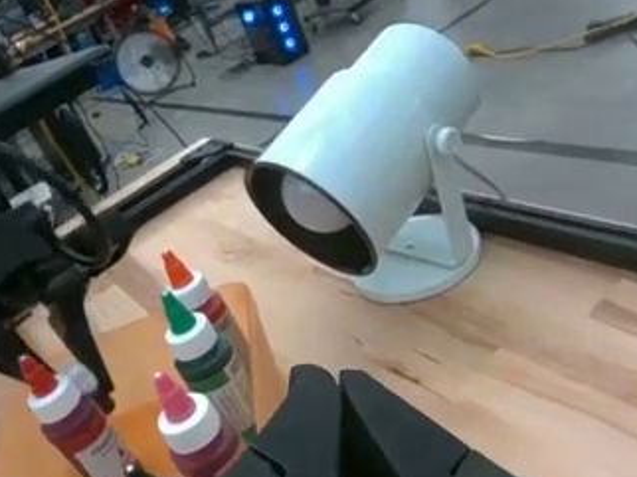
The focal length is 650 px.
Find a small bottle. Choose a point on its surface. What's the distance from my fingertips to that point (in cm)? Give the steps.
Where the fingertips would meet: at (338, 395), depth ≈ 10.9 cm
Small bottle: at (204, 444), depth ≈ 30.4 cm
Ahead = object depth - fingertip depth = 30.4 - 10.9 = 19.5 cm
Right of the fingertips ≈ -4.4 cm
Down from the fingertips ≈ 5.7 cm
Total distance = √(ahead² + right² + down²) = √(19.5² + (-4.4)² + 5.7²) = 20.8 cm
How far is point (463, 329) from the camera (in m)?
0.430
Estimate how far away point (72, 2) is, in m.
4.330
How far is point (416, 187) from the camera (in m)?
0.424
